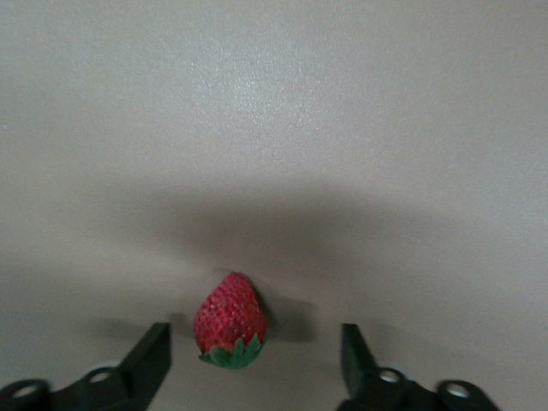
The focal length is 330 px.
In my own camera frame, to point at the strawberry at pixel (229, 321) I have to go up.
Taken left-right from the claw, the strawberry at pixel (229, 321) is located one centimetre to the left.
